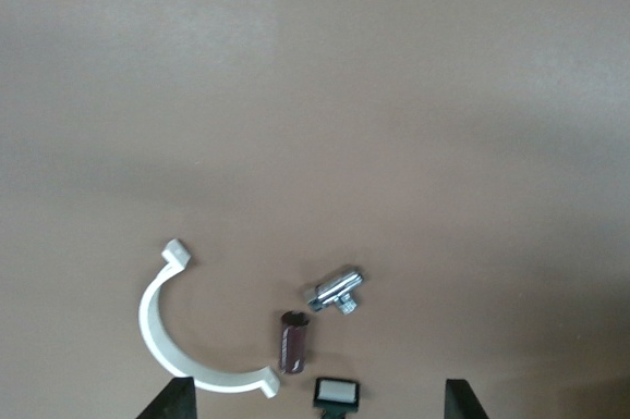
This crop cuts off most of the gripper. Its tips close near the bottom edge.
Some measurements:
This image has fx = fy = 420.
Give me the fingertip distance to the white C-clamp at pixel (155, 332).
34.7cm
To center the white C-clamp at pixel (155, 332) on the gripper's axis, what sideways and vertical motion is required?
left: 19.5cm / down: 5.9cm
